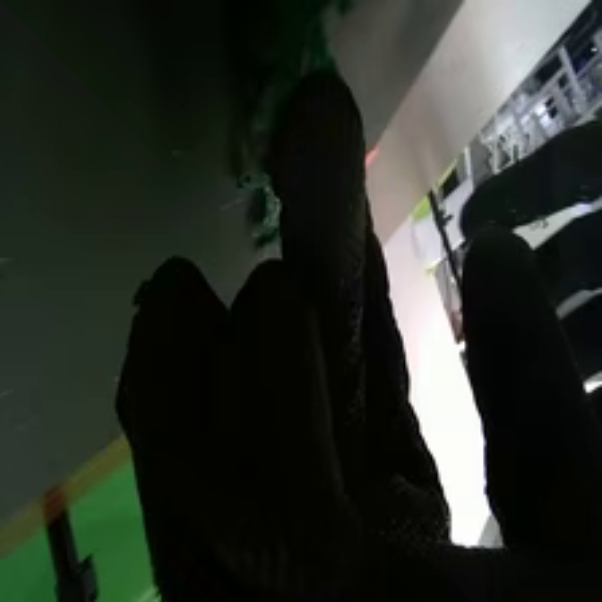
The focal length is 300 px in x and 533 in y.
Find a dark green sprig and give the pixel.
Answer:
(270,208)

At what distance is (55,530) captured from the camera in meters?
0.360
